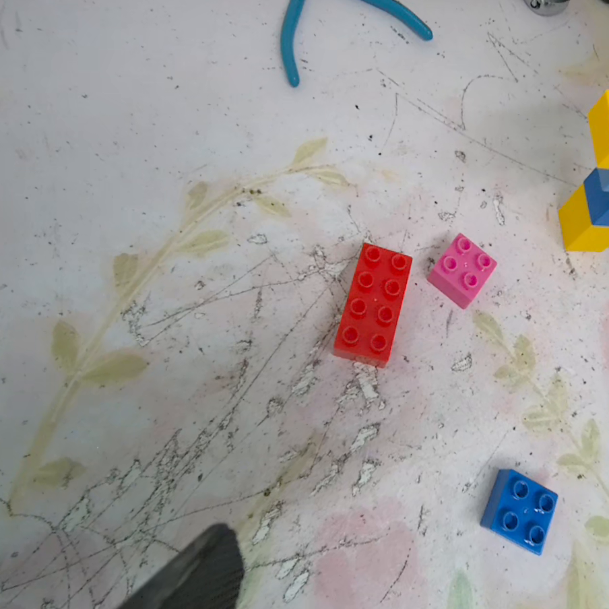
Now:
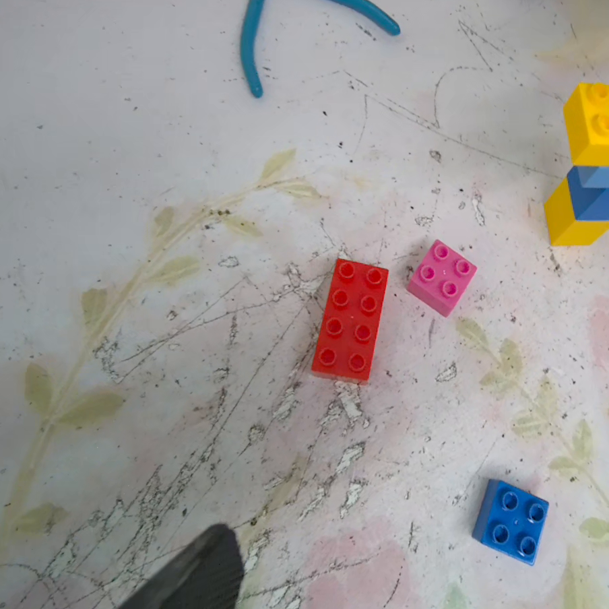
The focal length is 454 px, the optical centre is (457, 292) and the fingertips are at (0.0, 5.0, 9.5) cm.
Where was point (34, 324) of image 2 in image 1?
[65, 282]
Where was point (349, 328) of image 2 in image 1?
[372, 309]
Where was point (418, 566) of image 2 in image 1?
[426, 549]
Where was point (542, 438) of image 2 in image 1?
[552, 434]
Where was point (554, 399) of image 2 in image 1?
[564, 397]
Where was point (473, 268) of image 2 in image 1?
[493, 263]
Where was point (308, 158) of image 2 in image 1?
[338, 148]
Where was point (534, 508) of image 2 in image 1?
[544, 499]
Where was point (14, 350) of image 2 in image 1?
[44, 306]
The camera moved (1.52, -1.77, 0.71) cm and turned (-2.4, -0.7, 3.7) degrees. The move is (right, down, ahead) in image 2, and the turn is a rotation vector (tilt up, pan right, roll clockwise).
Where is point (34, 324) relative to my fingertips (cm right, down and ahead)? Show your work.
Same point in image 1: (65, 282)
Lens distortion: small
Without the rotation = (65, 282) rotated by (2.4, 0.7, -3.7) degrees = (74, 288)
Parallax in x = 74 - 34 = 40 px
Pixels from centre = 74 - 457 = -383 px
Depth = (focal length × move right - pixels from centre × move ahead) / parallax = (454 × 1.52 - (-383) × 0.71) / 40 = (690.08 - (-271.93)) / 40 = 962.01 / 40 = 24.1 cm
Right of the camera = (x - centre x) × depth / focal length = (34 - 457) × 24.1 / 454 = -22.5 cm
Down from the camera = (y - centre y) × depth / focal length = (324 - 292) × 24.1 / 454 = 1.7 cm
Offset = (right, down, depth) - fingertips = (-22.5, 1.7, 24.1) - (0.0, 5.0, 9.5) = (-22.5, -3.3, 14.6) cm
Would the fingertips close on that exact spot? no
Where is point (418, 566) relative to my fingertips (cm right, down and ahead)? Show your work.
Same point in image 1: (426, 549)
Lens distortion: small
Without the rotation = (426, 549) rotated by (2.4, 0.7, -3.7) degrees = (448, 526)
Parallax in y = 526 - 566 = -40 px
Pixels from centre = 526 - 292 = 234 px
Depth = (focal length × move down - pixels from centre × move ahead) / parallax = (454 × (-1.77) - 234 × 0.71) / (-40) = (-803.58 - 166.14) / (-40) = -969.72 / (-40) = 24.2 cm
Right of the camera ≈ -2.0 cm
Down from the camera ≈ 13.7 cm
Offset = (right, down, depth) - fingertips = (-2.0, 13.7, 24.2) - (0.0, 5.0, 9.5) = (-2.0, 8.7, 14.7) cm
Would the fingertips close on that exact spot? no
